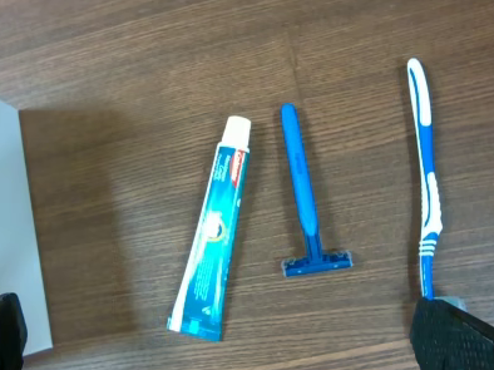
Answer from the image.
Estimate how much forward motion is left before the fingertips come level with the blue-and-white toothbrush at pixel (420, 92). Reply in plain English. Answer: The gripper's remaining advance to be level with the blue-and-white toothbrush at pixel (420, 92) is 18.9 cm.
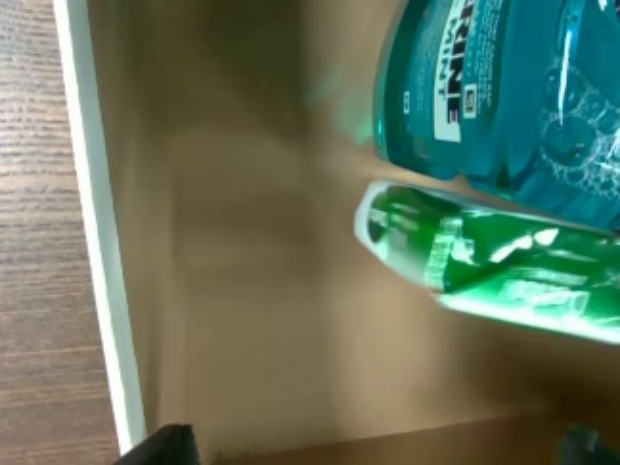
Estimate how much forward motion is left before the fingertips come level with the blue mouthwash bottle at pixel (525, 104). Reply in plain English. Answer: The gripper's remaining advance to be level with the blue mouthwash bottle at pixel (525, 104) is 4.8 cm.
